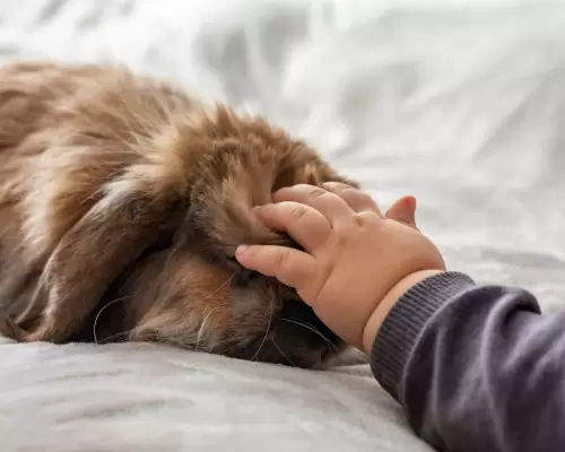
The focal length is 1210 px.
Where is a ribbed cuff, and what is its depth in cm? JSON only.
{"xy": [410, 326], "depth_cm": 51.6}
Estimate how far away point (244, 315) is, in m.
0.558
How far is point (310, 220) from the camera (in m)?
0.557
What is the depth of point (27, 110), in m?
0.695
